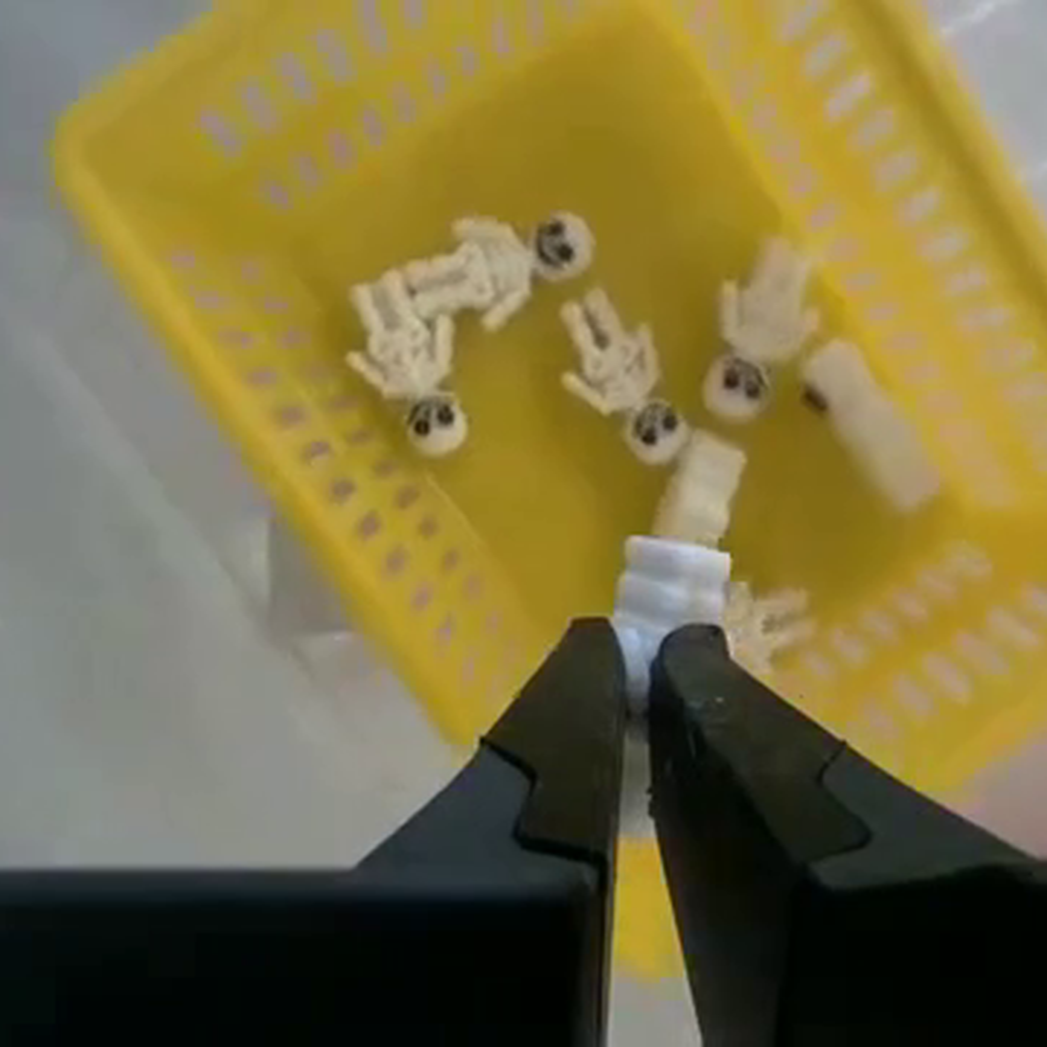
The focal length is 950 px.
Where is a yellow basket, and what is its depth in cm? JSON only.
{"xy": [280, 155], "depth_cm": 15.7}
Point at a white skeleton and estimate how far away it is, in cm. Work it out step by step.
Location: (615, 379)
Edges: (561, 311), (688, 438)
Apparent size = √((688 - 561)² + (438 - 311)²) = 180 px
Actual size ≈ 3.4 cm
Depth = focal length × actual size / apparent size = 950 × 3.4 / 180 = 17.9 cm
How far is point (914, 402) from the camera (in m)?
0.183
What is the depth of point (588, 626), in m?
0.106
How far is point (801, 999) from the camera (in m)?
0.062
